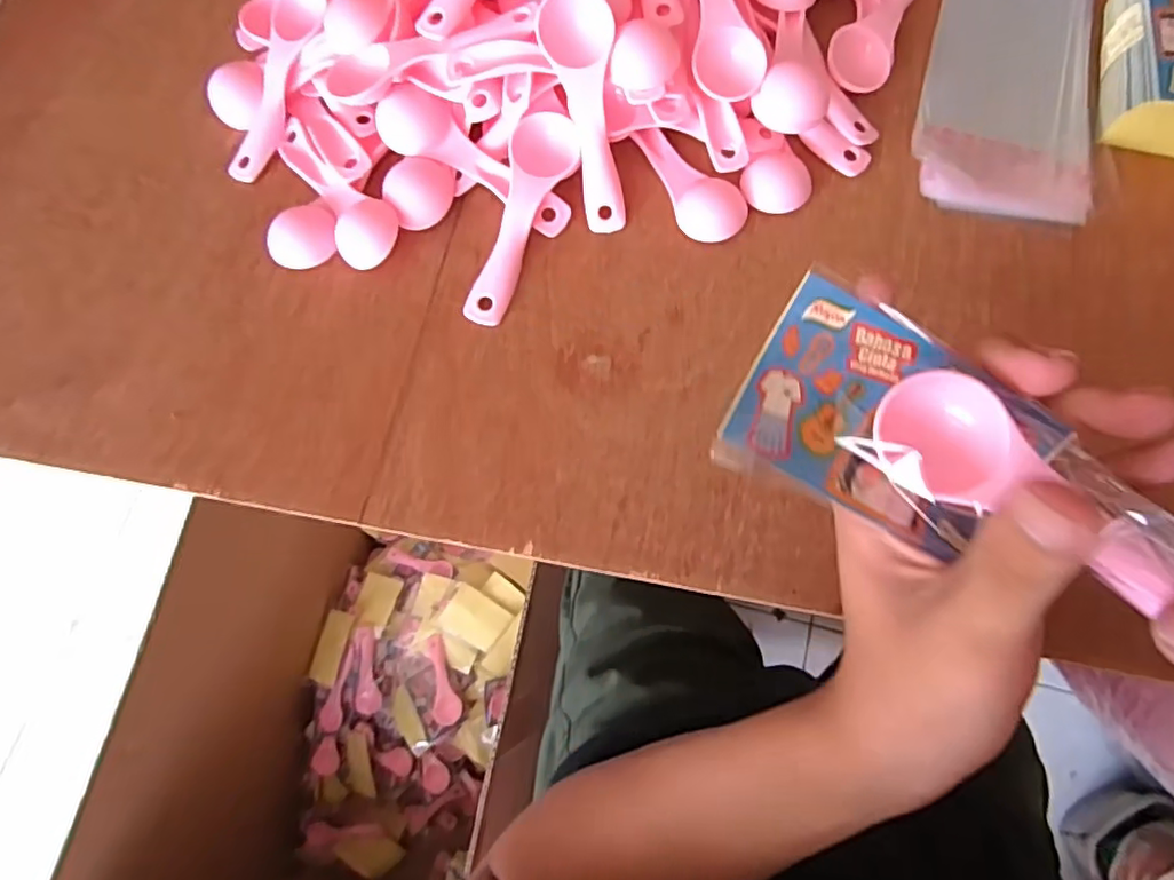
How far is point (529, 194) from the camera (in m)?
0.34
